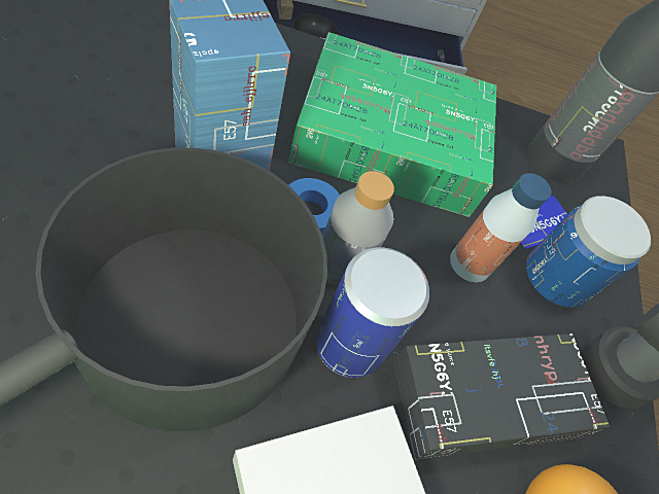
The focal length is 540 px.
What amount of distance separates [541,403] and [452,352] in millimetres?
86

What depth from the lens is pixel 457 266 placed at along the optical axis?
22.20 inches

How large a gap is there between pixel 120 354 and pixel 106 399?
5.1 centimetres

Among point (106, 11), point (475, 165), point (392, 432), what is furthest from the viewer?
point (106, 11)

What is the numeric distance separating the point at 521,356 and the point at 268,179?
0.901ft

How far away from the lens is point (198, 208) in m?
0.50

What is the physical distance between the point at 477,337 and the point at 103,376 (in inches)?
13.69

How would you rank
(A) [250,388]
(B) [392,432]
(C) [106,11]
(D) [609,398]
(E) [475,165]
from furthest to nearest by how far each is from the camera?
1. (C) [106,11]
2. (E) [475,165]
3. (D) [609,398]
4. (B) [392,432]
5. (A) [250,388]

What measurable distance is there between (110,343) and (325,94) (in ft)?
1.09

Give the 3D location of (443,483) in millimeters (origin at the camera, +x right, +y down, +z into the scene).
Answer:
(95, 198, 452)

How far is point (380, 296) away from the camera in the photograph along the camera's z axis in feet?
1.29

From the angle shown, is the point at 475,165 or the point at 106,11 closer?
the point at 475,165

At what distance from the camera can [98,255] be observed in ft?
1.54

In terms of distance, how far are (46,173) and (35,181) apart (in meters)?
0.01

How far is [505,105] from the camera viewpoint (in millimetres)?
737

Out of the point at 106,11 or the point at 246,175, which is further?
the point at 106,11

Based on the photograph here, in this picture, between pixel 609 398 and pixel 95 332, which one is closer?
pixel 95 332

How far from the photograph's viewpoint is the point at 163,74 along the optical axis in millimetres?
634

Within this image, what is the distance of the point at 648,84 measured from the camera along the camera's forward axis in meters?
0.55

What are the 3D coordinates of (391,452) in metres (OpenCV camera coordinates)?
(0.048, 0.159, 0.419)

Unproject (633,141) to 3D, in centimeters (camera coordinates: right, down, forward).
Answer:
(107.6, -37.3, 191.4)

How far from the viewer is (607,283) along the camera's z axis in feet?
1.73

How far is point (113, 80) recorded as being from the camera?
613mm
